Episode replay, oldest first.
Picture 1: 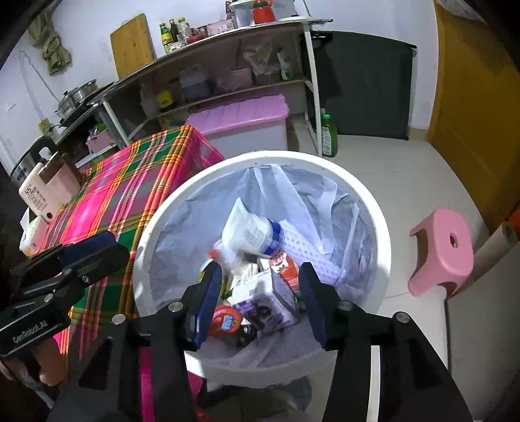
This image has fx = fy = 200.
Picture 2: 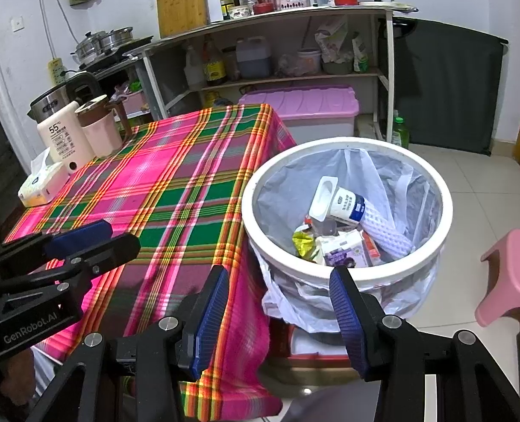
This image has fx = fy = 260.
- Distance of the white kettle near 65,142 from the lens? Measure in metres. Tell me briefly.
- Close to 0.487 m.
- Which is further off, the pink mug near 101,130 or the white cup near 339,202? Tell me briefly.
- The pink mug, I'd say.
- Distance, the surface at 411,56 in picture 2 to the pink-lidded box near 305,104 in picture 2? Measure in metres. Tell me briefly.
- Estimated: 0.594 m.
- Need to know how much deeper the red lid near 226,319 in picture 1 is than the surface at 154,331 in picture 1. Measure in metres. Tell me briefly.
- By about 0.156 m.
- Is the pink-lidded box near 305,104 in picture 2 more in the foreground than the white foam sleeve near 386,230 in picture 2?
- No.
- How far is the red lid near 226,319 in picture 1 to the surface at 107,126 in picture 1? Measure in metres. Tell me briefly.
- Best guess: 1.108 m.
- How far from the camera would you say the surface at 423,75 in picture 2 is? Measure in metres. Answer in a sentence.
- The depth is 0.952 m.
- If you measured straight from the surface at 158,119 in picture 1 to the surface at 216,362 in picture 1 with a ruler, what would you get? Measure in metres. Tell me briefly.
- Somewhere around 1.412 m.
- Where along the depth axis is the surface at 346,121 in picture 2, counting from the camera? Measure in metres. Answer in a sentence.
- It's about 0.910 m away.
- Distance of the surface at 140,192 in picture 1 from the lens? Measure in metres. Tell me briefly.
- Depth: 0.267 m.
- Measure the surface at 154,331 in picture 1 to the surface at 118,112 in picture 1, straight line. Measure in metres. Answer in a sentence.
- They're about 1.200 m apart.
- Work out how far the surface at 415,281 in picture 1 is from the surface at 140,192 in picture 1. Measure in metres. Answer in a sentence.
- I'd say 0.770 m.
